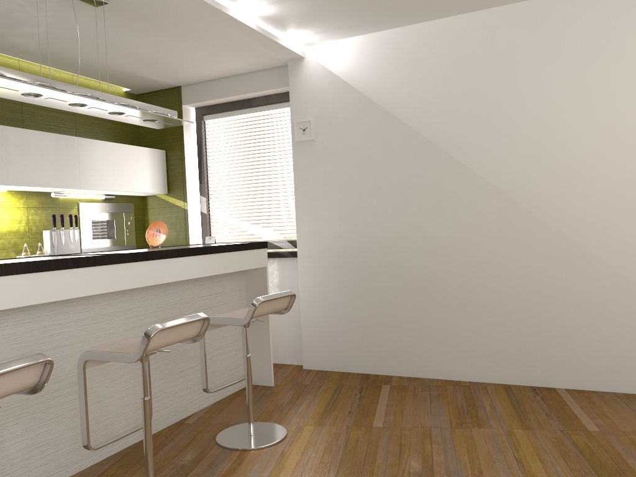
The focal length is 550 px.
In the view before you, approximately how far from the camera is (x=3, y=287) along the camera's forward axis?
7.68 feet

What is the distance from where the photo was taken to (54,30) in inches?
149

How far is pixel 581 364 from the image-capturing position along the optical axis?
3.83 metres

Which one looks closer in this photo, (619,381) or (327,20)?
(619,381)

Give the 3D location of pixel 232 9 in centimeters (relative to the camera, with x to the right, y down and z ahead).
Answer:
(-59, -158, 380)

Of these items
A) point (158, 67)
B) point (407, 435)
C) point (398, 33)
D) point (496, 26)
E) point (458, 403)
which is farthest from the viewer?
point (158, 67)

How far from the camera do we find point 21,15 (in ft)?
11.5

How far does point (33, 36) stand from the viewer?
12.8ft

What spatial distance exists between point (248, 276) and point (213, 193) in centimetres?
146

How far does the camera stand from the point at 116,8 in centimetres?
348

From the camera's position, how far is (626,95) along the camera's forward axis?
144 inches

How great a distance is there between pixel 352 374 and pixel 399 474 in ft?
6.10

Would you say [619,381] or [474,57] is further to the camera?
[474,57]

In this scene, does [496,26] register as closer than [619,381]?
No

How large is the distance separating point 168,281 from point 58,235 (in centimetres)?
180

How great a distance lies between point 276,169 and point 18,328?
117 inches

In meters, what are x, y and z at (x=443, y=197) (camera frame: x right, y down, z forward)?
(0.96, -0.32, 4.21)

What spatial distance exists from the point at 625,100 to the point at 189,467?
11.6 ft

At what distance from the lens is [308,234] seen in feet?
15.5

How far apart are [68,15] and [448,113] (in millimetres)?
2711

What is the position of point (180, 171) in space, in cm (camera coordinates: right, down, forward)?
(-135, -66, 542)

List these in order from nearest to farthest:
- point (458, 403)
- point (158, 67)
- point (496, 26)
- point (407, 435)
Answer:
point (407, 435) < point (458, 403) < point (496, 26) < point (158, 67)

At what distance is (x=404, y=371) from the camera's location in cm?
439
